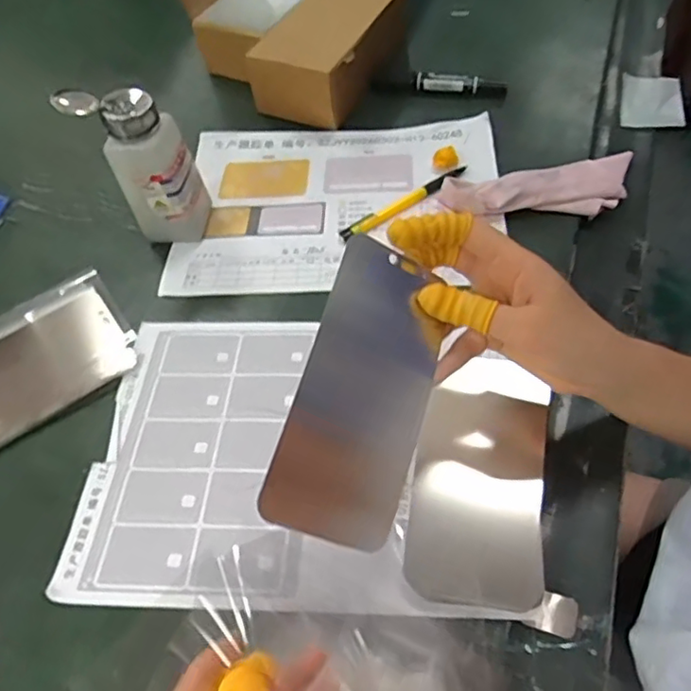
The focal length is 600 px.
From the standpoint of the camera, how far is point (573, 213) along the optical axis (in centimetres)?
51.3

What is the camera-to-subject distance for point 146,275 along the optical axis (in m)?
0.525

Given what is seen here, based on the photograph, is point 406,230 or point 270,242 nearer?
point 406,230

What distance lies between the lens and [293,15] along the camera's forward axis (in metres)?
0.562

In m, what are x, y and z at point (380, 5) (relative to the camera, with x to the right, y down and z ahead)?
(0.036, -0.345, 0.596)

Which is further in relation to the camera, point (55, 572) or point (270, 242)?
point (270, 242)

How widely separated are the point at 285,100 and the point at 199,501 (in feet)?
1.335

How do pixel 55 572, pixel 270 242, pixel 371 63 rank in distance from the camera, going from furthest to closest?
pixel 371 63 → pixel 270 242 → pixel 55 572

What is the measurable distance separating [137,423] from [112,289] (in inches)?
5.24

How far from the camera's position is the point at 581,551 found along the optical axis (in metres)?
0.370

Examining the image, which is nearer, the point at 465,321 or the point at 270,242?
the point at 465,321

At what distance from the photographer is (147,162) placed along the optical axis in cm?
47.7

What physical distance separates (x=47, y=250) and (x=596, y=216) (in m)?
0.490

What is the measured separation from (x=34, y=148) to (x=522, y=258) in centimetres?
54.3

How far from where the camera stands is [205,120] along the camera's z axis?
0.664 m

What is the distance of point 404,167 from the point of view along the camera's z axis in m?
0.572

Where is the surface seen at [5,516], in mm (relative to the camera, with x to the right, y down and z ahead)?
(-225, 112, 421)

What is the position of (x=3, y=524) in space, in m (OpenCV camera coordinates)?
(-0.224, 0.117, 0.418)

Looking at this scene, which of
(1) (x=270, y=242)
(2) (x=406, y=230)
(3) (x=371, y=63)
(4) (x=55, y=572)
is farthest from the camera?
(3) (x=371, y=63)

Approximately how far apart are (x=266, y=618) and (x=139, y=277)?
300 millimetres

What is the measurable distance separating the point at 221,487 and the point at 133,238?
25.8 centimetres

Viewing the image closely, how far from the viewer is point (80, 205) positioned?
58.3 centimetres

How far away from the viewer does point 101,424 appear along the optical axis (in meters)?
0.449
